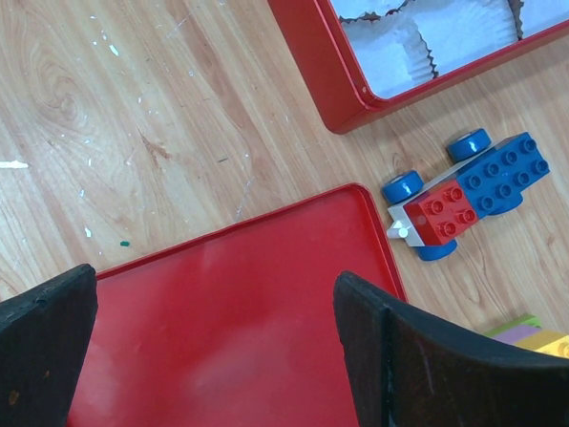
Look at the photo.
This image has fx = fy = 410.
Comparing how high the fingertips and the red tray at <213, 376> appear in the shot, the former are higher.
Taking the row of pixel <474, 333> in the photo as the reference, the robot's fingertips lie above it.
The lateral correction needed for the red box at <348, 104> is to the right.
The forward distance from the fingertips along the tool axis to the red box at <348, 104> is 14.5 centimetres.
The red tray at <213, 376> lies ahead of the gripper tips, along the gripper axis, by 1.8 centimetres.
